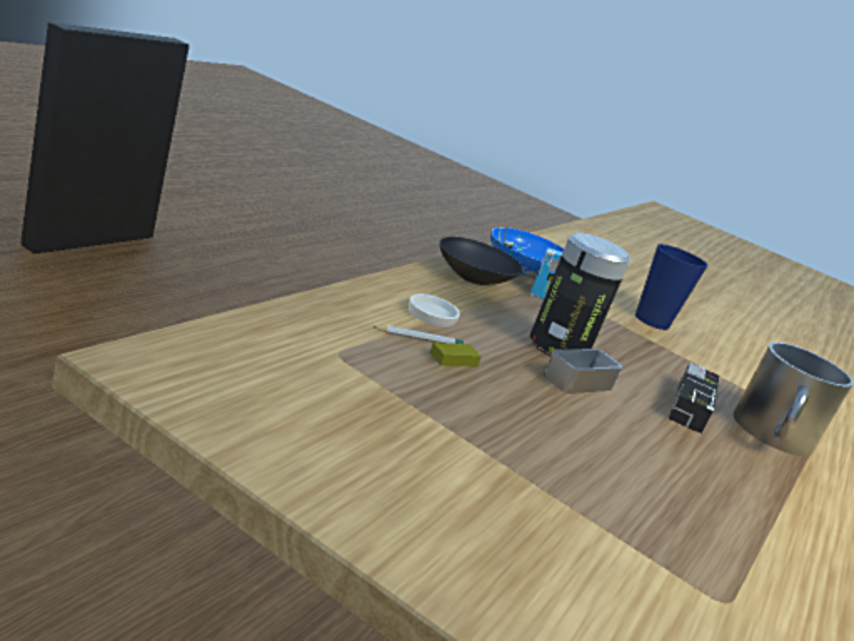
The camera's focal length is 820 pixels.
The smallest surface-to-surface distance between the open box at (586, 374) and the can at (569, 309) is 1.1 cm.
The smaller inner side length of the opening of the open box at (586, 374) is 3.1 cm.
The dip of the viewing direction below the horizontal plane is 22°.
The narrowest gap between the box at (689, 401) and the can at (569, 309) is 9.7 cm.
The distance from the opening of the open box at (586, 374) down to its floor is 2.4 cm.
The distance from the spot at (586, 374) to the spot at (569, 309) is 7.6 cm.
